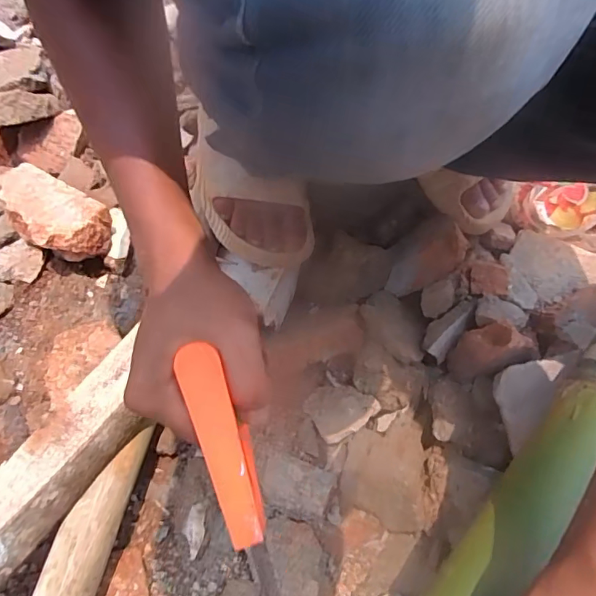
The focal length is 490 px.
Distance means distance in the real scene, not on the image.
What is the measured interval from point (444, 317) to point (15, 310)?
0.48 metres

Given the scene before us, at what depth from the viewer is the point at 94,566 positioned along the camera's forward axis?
1.245 feet

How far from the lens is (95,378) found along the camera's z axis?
0.41 metres

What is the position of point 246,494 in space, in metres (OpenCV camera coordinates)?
(-0.024, 0.093, 0.225)

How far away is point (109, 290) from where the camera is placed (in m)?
0.56

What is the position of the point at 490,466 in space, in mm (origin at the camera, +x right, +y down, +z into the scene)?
(195, 171, 485)

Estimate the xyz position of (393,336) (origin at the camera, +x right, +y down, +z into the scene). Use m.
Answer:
(0.104, 0.043, 0.526)

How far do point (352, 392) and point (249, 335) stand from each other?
295 mm

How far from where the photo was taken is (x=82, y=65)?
29.7 cm

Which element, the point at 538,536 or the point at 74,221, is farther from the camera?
the point at 74,221

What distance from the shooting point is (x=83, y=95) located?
0.988 ft

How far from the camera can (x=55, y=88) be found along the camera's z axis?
27.90 inches

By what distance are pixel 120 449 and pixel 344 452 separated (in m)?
0.22

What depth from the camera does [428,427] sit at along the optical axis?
0.54 metres

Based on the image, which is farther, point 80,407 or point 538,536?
point 80,407

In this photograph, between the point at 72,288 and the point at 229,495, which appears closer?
the point at 229,495

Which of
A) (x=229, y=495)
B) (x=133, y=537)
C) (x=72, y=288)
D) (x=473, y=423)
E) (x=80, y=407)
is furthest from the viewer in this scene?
(x=72, y=288)

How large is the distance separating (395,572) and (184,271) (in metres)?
0.36

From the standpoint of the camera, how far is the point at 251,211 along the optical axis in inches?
19.83

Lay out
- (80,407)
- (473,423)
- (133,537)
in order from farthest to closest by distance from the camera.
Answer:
(473,423), (133,537), (80,407)

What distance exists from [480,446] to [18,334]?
1.677 feet

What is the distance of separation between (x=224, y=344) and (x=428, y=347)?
32.7 centimetres

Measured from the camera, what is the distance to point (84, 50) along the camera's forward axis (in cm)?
29.2
